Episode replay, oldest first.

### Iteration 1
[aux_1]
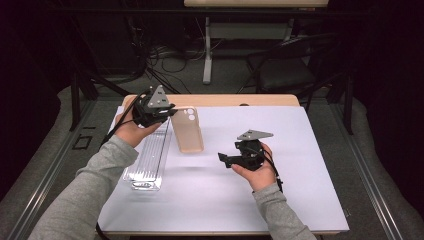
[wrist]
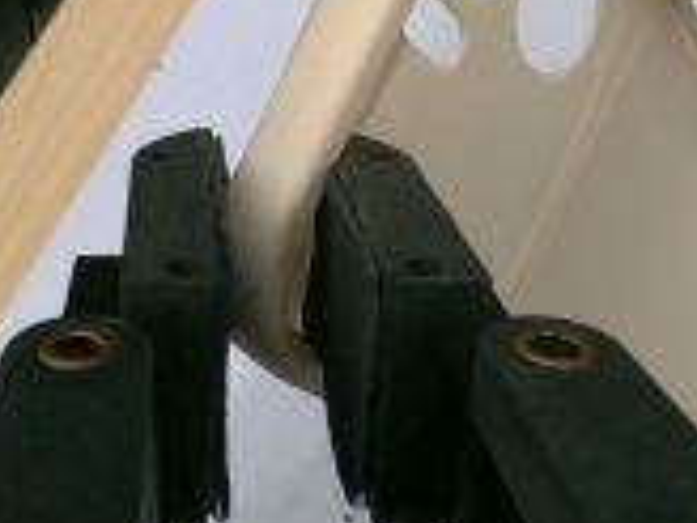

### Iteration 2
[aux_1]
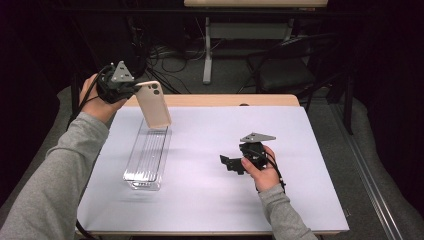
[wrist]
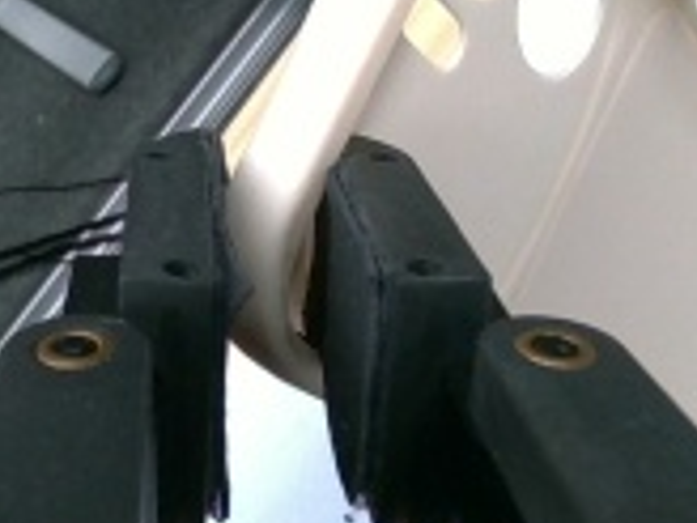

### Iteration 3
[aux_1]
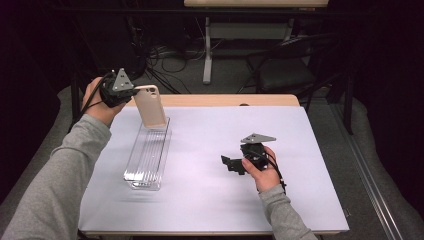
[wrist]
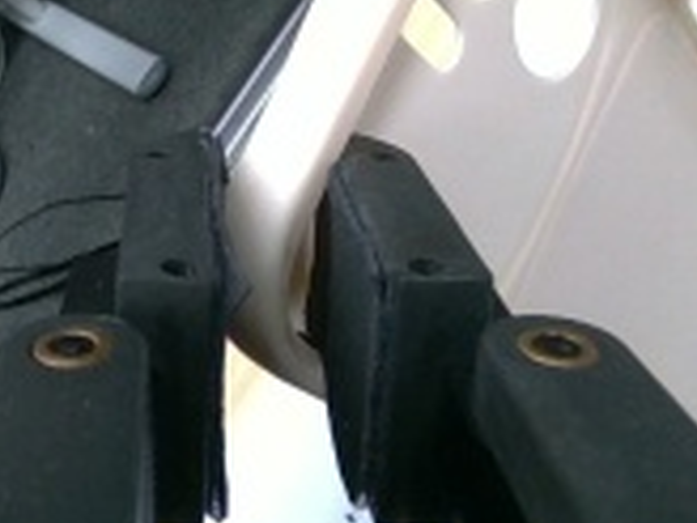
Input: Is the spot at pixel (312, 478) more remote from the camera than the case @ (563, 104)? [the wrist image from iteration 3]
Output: yes
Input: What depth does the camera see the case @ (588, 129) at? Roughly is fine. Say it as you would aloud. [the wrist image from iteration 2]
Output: one hundred seventy-nine millimetres
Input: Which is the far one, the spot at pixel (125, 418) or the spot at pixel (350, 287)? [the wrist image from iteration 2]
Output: the spot at pixel (350, 287)
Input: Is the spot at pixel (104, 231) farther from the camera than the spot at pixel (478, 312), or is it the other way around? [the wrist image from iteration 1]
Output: the spot at pixel (104, 231)
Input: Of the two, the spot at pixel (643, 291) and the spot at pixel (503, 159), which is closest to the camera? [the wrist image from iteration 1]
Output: the spot at pixel (503, 159)
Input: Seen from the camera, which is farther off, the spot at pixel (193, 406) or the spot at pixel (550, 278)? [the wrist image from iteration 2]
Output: the spot at pixel (550, 278)
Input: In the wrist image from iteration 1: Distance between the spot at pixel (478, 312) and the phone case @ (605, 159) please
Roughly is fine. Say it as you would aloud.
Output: one hundred seven millimetres
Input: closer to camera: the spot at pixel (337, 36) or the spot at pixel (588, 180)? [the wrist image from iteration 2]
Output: the spot at pixel (337, 36)
